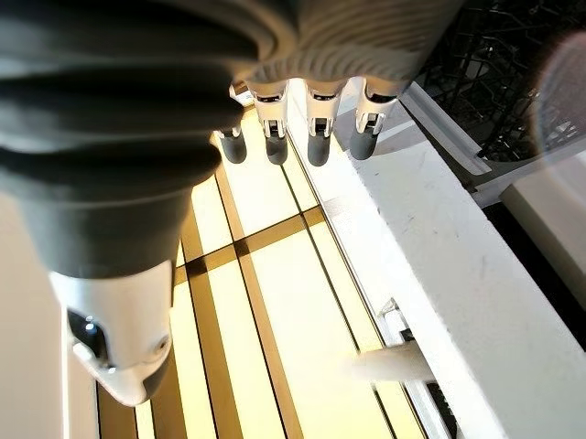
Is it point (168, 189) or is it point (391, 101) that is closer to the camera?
point (168, 189)

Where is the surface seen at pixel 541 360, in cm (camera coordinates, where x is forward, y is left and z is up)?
(10.6, -9.5, -4.6)

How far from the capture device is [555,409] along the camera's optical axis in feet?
0.33

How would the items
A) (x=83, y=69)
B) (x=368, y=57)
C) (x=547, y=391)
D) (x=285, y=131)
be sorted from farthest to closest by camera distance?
1. (x=285, y=131)
2. (x=547, y=391)
3. (x=368, y=57)
4. (x=83, y=69)

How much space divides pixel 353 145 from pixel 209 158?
0.10 meters

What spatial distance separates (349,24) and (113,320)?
8.3cm

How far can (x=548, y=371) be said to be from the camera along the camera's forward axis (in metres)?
0.10

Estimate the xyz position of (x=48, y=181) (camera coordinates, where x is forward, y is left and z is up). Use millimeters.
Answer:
(49, 38, 9)

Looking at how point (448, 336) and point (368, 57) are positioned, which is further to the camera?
point (448, 336)

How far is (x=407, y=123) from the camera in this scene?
0.16 meters

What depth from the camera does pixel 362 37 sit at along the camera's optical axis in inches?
2.63

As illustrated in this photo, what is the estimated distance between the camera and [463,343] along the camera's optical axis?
11.3cm

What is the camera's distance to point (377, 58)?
7.5 cm

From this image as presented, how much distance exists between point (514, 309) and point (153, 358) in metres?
0.13

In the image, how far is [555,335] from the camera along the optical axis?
108 millimetres

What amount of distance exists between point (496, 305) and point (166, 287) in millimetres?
122

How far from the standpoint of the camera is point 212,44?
0.05 metres

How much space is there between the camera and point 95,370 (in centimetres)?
7.1

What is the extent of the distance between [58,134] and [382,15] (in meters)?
0.07

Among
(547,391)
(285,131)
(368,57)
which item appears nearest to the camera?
(368,57)

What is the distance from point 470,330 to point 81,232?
0.13 meters

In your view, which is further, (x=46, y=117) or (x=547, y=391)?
(x=547, y=391)

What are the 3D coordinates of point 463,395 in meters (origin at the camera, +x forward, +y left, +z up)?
(0.122, -0.076, -0.067)
